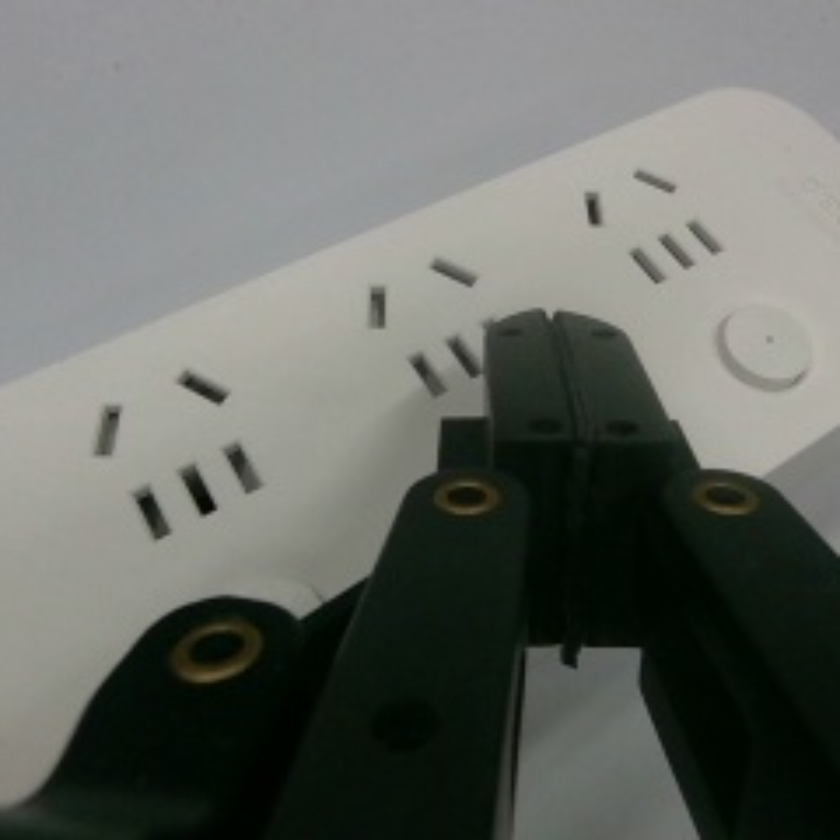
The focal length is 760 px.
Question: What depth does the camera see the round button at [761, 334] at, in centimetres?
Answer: 12.1

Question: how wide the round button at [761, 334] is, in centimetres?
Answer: 1.5

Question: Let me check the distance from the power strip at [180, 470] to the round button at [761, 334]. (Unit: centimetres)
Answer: 8.9

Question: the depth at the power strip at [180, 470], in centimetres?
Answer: 10.2

